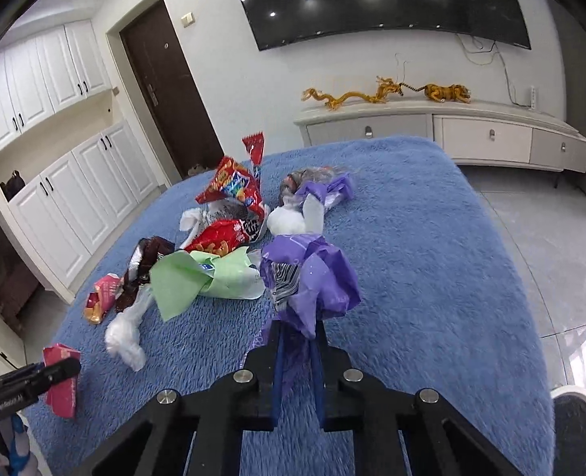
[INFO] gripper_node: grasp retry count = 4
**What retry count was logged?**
4 retries

**closest to cam between the white TV cabinet near x=462, y=134 and the surface at x=419, y=376?**
surface at x=419, y=376

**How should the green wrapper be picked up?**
Pinch a raised fold gently, since it looks light and thin.

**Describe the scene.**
Crumpled, colorful wrappers are scattered on a blue fabric surface, and a black gripper is in the foreground near a purple one. Behind it are a white cabinet with tiger figurines on top, a wall-mounted screen and a dark door. White cupboards line the left side.

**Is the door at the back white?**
No, it's dark brown.

**I'd like to know how much farther the surface at x=478, y=175 is than the surface at x=107, y=388 from where the camera is. Use meters. Digits only.**
0.915

**Please report the distance between the lens and the surface at x=458, y=314. Use meters. Digits only.**
0.129

